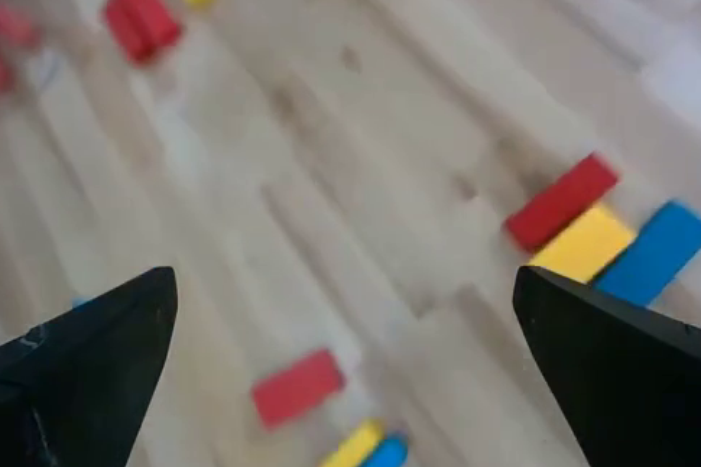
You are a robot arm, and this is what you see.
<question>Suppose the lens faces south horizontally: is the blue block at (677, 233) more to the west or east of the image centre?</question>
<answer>west</answer>
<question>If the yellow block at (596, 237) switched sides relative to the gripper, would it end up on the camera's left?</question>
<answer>yes</answer>
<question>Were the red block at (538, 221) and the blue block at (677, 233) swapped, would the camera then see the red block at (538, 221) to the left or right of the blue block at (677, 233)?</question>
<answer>right</answer>
